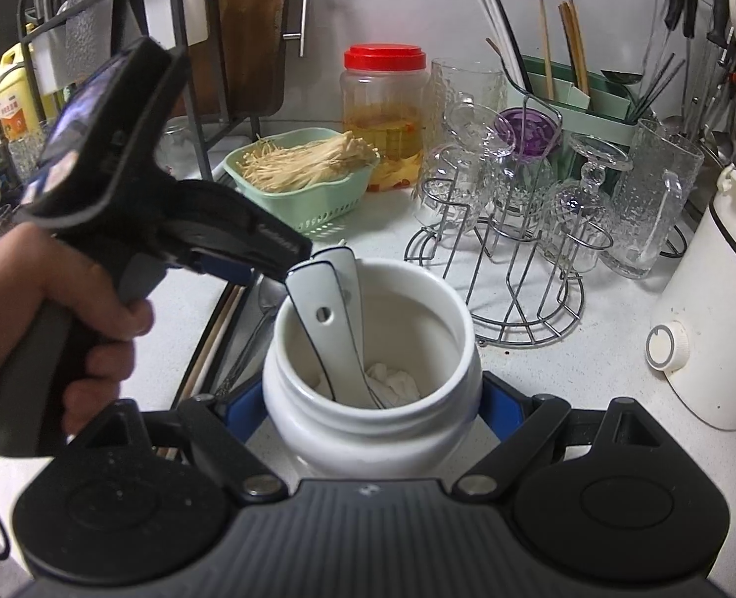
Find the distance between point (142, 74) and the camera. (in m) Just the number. 0.108
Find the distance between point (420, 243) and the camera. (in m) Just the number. 0.351
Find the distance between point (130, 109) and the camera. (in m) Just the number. 0.107
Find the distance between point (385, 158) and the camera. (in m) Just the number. 0.394
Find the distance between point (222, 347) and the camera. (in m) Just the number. 0.263
